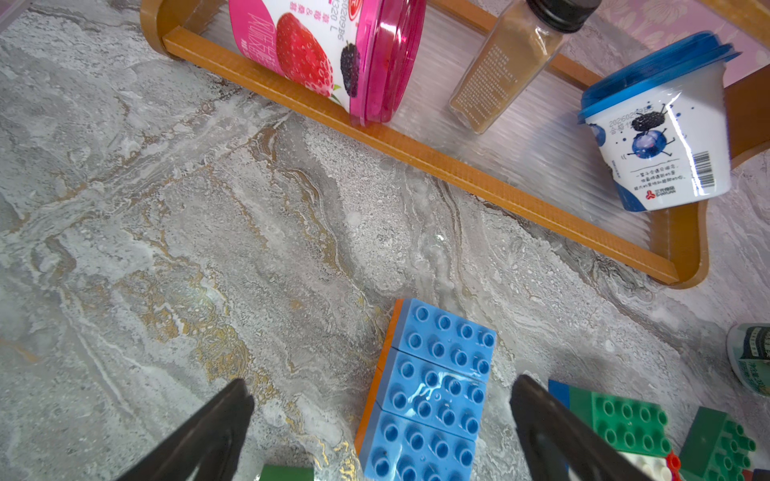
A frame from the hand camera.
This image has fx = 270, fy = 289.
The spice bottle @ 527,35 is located 0.201 meters from the end effector's fingertips.
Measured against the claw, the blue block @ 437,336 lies right.
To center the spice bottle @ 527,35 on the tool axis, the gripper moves 0.090 meters right and 0.116 meters up.
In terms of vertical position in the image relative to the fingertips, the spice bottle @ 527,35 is further up.
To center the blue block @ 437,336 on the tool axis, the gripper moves 0.035 meters right and 0.044 meters down.
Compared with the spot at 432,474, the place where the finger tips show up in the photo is higher.
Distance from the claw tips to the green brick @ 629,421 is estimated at 0.212 meters.
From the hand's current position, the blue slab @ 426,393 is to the right.
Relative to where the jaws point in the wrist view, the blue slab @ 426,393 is 0.066 meters down.
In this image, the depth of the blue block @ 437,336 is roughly 0.173 meters.
